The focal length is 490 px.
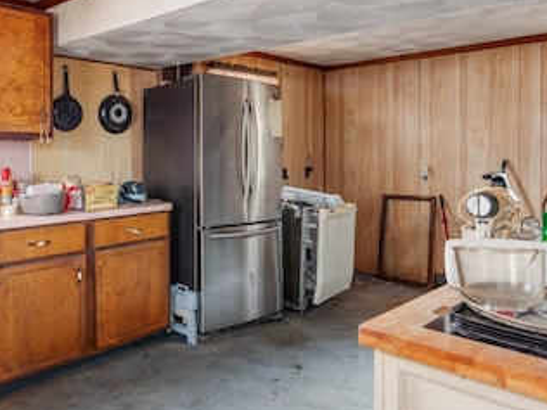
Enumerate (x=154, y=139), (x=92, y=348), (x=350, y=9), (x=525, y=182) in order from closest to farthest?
(x=350, y=9) → (x=92, y=348) → (x=154, y=139) → (x=525, y=182)

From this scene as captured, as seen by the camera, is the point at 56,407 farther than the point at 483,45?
No

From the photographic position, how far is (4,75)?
106 inches

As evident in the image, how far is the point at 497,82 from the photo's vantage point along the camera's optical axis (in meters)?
4.66

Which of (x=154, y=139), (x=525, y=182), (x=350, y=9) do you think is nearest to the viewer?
(x=350, y=9)

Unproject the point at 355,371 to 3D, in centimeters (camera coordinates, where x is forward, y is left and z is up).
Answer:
(319, -47, -99)

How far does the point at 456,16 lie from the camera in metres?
3.67

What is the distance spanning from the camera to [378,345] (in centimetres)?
126

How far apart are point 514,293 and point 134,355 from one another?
8.23ft

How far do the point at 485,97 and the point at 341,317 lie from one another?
2410 millimetres

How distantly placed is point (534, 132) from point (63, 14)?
3.96m

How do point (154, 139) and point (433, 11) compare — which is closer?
point (433, 11)

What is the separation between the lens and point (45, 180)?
10.8 feet

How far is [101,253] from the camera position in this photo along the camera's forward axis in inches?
119

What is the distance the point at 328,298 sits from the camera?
175 inches

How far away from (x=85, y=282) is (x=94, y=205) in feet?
1.68

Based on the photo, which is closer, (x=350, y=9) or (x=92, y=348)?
(x=350, y=9)

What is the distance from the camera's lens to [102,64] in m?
3.56

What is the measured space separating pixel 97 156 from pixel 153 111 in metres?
0.55

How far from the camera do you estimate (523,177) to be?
463 cm

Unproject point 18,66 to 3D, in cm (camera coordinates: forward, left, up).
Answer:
(275, 157, 85)

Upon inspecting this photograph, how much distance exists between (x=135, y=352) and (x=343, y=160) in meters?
3.25

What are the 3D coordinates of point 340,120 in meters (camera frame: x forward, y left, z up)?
(5.62, -0.72, 0.98)
